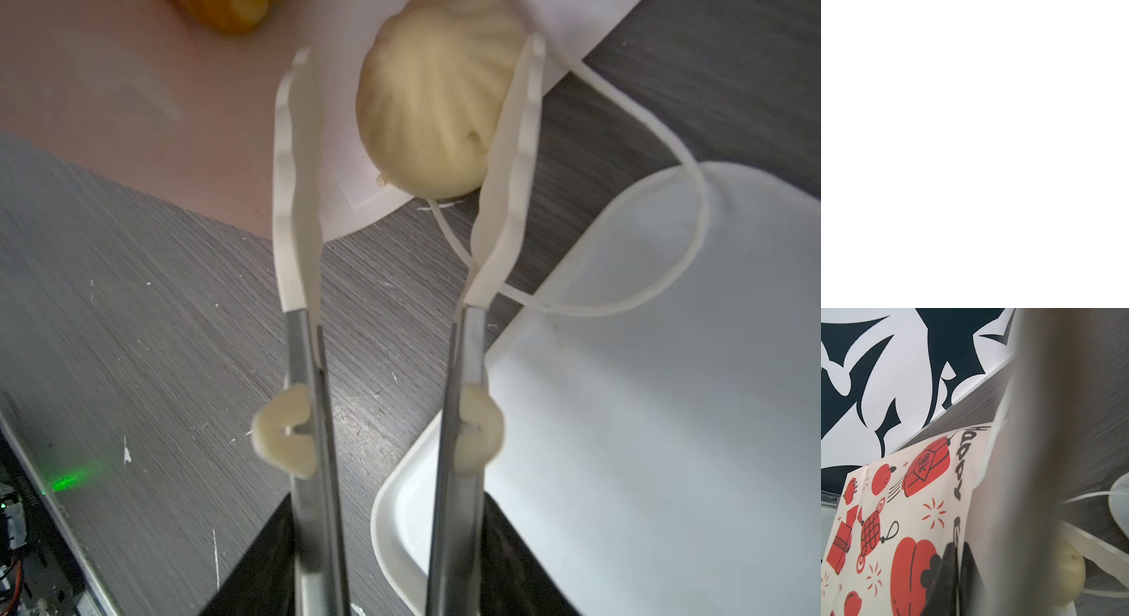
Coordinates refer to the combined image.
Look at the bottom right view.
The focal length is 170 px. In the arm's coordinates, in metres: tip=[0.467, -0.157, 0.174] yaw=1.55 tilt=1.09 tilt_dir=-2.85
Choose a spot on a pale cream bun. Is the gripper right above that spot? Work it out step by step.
Pale cream bun: at (1069, 564)
Where the gripper would land: (1018, 561)
Gap right in the image ~ 0.054 m
Gap up in the image ~ -0.004 m
Image right, in the arm's axes = (cos(yaw), sin(yaw)) = (cos(1.55), sin(1.55)) = (0.021, 1.000)
Image up, in the arm's axes = (-sin(yaw), cos(yaw)) = (-1.000, 0.021)
Move = gap right * image right + gap up * image up = 0.054 * (0.021, 1.000) + (-0.004) * (-1.000, 0.021) = (0.005, 0.054) m
New position = tip + move = (0.467, -0.157) + (0.005, 0.054) = (0.472, -0.103) m
Length of the move = sqrt(0.005**2 + 0.054**2) = 0.054 m
Lined up (within 0.02 m)? 0.054 >= 0.02, so no
